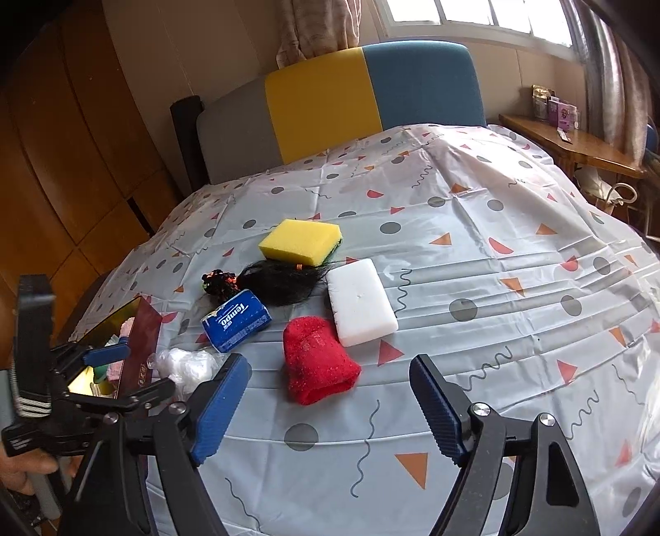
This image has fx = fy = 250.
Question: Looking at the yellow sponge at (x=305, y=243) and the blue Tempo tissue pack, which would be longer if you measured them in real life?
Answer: yellow sponge

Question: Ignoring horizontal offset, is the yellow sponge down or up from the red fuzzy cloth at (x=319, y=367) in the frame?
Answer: up

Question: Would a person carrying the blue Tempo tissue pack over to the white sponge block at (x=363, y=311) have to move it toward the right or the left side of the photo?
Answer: right

